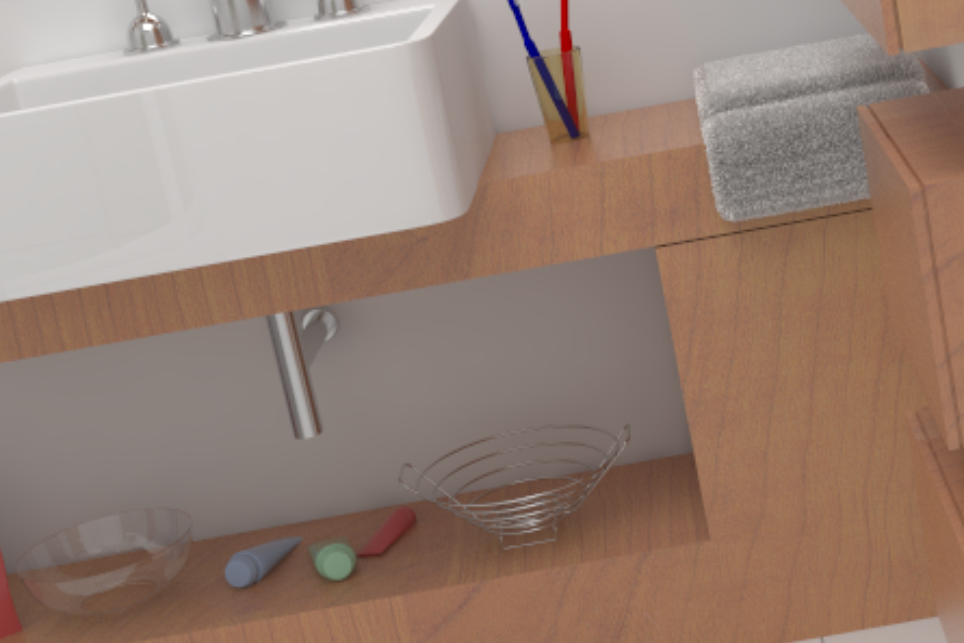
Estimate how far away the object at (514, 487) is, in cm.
272.9
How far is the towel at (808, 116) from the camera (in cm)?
261.5
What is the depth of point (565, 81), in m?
2.62
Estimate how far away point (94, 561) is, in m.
2.70
